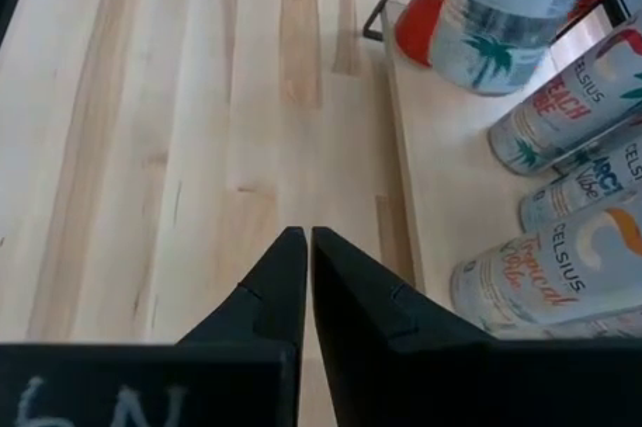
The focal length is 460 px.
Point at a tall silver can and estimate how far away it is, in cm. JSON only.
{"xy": [627, 257], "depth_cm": 20.5}
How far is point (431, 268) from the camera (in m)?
0.33
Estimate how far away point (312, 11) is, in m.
0.48
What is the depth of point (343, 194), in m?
0.39
